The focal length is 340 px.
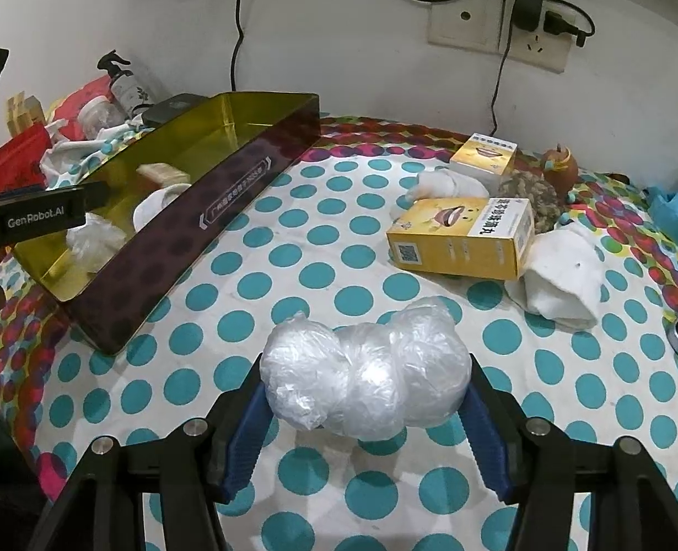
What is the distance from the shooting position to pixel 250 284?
0.228m

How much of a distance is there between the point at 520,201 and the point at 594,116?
27.3cm

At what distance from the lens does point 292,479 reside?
5.50 inches

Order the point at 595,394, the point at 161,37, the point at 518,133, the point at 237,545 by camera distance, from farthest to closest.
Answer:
the point at 161,37 > the point at 518,133 > the point at 595,394 > the point at 237,545

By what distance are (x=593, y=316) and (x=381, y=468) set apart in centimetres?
15.6

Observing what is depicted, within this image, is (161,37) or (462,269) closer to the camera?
(462,269)

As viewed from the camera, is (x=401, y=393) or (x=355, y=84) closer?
(x=401, y=393)

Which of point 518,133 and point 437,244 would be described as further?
point 518,133

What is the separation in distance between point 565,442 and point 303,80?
501 mm

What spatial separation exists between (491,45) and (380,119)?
0.593ft

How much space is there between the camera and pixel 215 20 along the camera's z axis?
39.6 cm

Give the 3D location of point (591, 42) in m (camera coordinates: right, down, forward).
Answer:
(0.283, -0.272, 0.236)

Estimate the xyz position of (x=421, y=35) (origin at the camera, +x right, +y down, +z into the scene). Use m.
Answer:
(0.095, -0.292, 0.328)

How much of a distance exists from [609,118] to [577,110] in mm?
47

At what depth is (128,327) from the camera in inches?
7.61

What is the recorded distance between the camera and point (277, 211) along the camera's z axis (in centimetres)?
28.4

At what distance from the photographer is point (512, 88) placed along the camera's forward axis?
0.327m

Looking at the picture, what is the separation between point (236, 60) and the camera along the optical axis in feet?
1.441

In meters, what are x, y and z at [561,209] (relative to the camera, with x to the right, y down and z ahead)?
(0.206, -0.062, 0.261)

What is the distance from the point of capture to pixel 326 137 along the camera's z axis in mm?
389

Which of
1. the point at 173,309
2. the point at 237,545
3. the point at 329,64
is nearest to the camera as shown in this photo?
the point at 237,545

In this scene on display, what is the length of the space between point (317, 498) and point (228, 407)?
0.277 feet

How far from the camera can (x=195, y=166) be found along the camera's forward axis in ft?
1.135
